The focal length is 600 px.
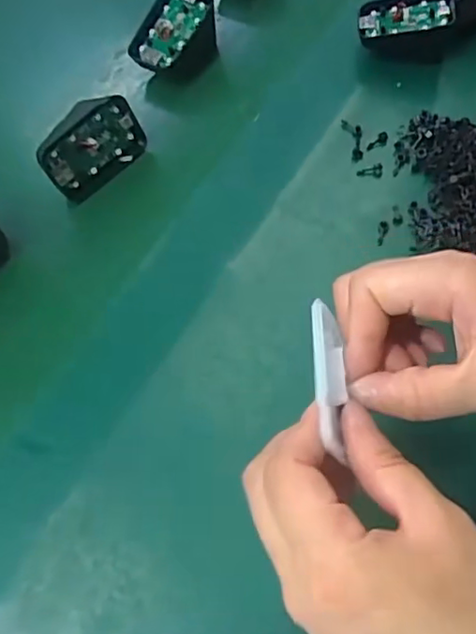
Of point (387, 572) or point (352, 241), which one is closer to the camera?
point (387, 572)

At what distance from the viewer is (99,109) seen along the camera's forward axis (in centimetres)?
40.0

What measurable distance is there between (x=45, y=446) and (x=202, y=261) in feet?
0.450

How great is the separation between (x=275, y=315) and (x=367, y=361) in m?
0.125

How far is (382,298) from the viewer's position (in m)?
0.226

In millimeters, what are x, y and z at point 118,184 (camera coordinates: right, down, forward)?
(-79, -92, 424)

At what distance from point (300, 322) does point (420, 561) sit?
186 mm

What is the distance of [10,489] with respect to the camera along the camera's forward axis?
0.316m

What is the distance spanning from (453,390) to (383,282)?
1.93 inches

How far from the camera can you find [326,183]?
39.9 cm

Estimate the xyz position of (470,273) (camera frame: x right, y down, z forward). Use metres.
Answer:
(0.089, -0.016, 0.216)

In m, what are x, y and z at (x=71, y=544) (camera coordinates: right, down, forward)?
(-0.077, 0.108, 0.300)

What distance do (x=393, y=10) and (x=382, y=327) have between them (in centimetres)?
31.3

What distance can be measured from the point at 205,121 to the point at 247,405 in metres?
0.253

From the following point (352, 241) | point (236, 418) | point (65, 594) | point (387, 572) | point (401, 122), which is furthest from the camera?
point (401, 122)

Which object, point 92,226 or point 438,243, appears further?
point 92,226

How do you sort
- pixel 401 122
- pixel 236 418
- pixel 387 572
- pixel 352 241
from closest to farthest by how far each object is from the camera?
pixel 387 572 < pixel 236 418 < pixel 352 241 < pixel 401 122

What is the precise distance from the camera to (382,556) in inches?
7.02

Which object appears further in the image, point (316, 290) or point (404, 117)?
point (404, 117)

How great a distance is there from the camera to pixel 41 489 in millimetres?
315

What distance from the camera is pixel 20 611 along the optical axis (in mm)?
288

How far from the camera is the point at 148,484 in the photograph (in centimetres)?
31.2

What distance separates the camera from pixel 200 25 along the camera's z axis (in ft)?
1.480
